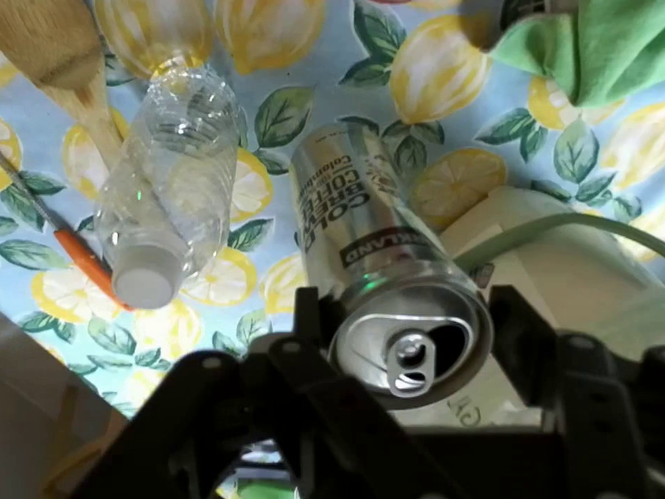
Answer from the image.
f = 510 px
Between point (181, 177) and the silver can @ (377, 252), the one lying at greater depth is point (181, 177).
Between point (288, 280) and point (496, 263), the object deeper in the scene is point (288, 280).
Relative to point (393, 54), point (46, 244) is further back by 6.5 cm.
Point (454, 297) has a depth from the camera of 15.6 cm.
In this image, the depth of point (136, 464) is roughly 8.4 cm.
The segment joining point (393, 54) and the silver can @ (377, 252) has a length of 23.8 cm.
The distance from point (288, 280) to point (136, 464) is 39.0 cm.
